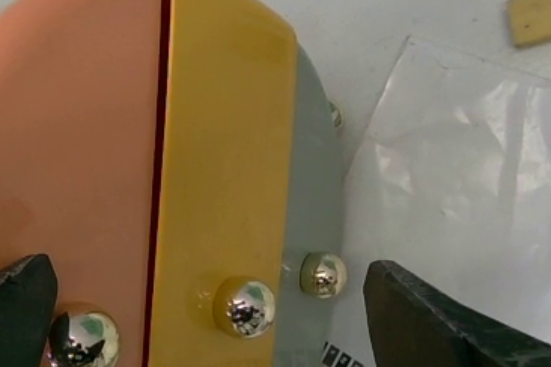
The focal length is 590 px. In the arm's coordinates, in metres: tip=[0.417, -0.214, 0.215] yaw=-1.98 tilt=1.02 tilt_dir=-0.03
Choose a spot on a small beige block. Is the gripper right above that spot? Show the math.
Small beige block: at (548, 14)
Where the gripper would land: (406, 243)
Offset right in the image ~ 0.069 m
Offset up in the image ~ 0.105 m
Image right, in the arm's axes = (cos(yaw), sin(yaw)) = (cos(-1.98), sin(-1.98)) = (-0.398, -0.917)
Image up, in the arm's axes = (-sin(yaw), cos(yaw)) = (0.917, -0.398)
Move = offset right * image right + offset up * image up = 0.069 * (-0.398, -0.917) + 0.105 * (0.917, -0.398) = (0.069, -0.105) m
Target = tip + move = (0.417, -0.214) + (0.069, -0.105) = (0.486, -0.319) m
Length of the move = sqrt(0.069**2 + (-0.105)**2) = 0.126 m
Lined up (within 0.02 m)? 0.126 >= 0.02, so no
